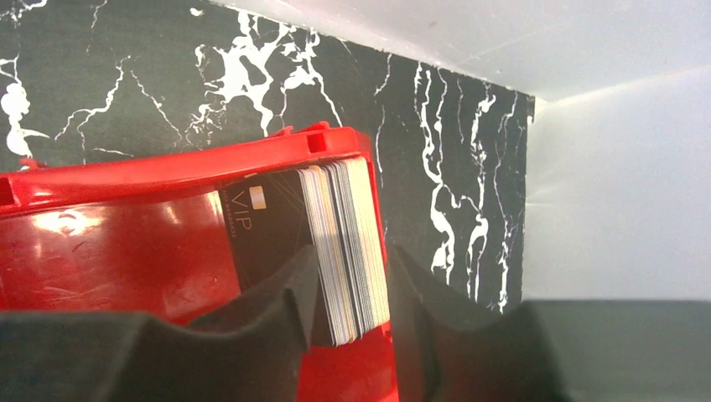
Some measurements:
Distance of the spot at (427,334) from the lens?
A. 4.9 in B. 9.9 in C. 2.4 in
C.

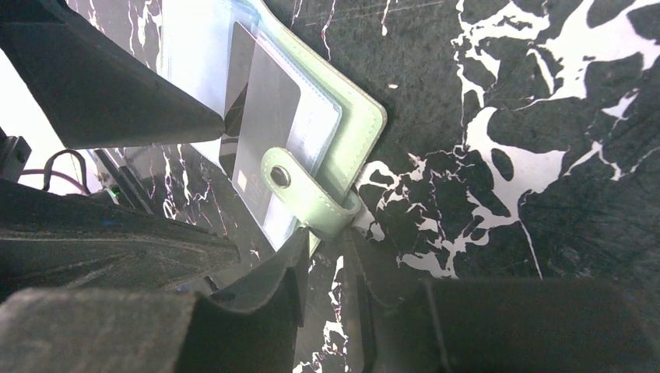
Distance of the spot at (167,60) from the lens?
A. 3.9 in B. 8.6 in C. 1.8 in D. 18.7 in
B.

